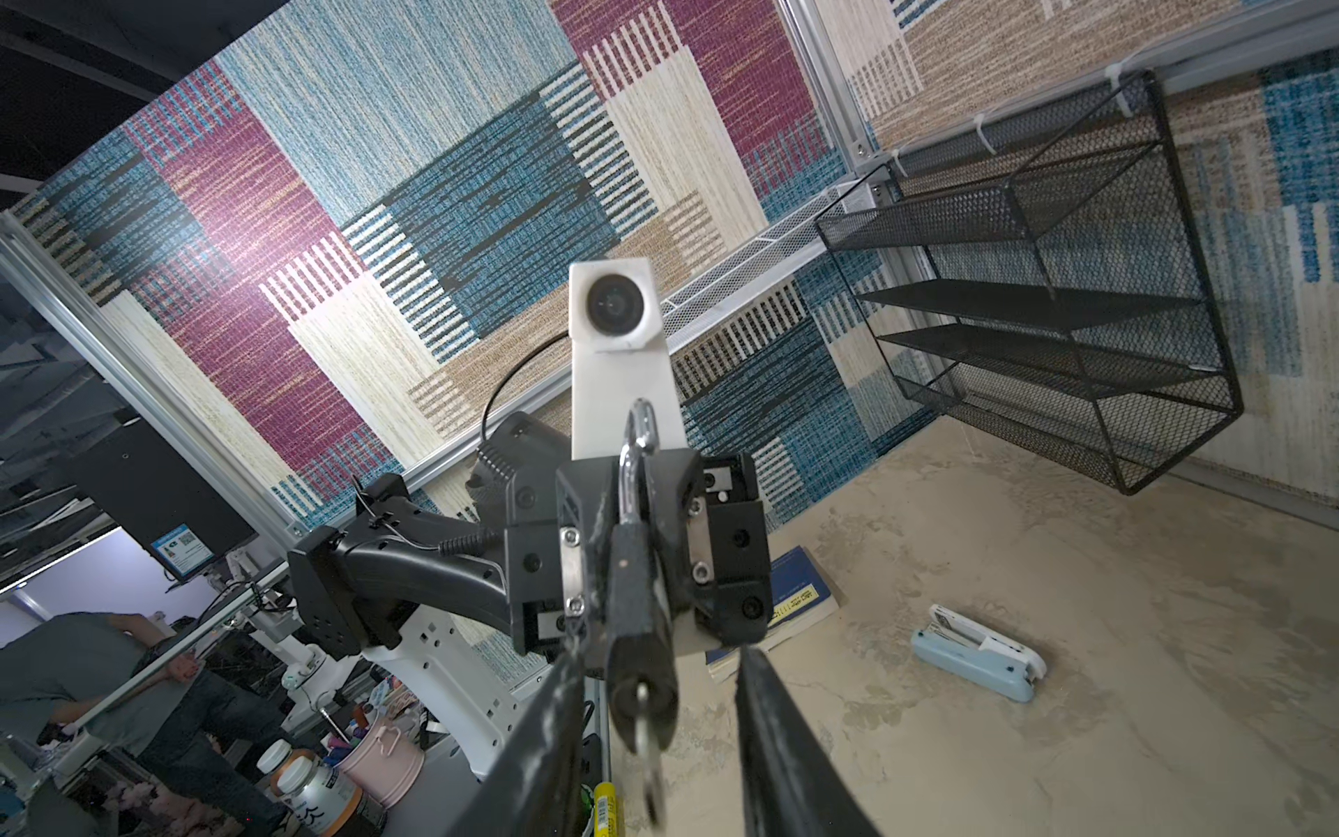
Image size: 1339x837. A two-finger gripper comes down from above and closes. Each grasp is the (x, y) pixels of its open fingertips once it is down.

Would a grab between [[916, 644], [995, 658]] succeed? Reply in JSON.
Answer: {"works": false, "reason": "finger_hits_object"}

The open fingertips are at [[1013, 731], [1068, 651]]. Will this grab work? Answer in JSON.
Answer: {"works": false, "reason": "off_balance"}

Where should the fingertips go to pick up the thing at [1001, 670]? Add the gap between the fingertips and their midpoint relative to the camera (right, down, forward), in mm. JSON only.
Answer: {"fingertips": [[942, 686], [969, 614]], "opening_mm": 81, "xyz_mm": [293, 221, 469]}

